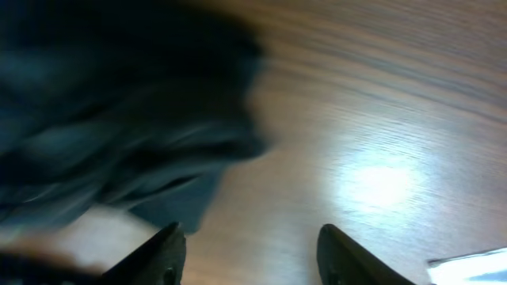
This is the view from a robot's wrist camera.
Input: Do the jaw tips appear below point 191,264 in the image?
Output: no
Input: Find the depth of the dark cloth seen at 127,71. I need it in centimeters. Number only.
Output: 18.1
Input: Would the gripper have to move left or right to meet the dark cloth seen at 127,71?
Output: left
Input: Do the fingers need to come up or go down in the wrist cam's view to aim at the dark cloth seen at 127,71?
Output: up
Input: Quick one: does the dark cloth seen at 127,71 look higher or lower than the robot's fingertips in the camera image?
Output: higher
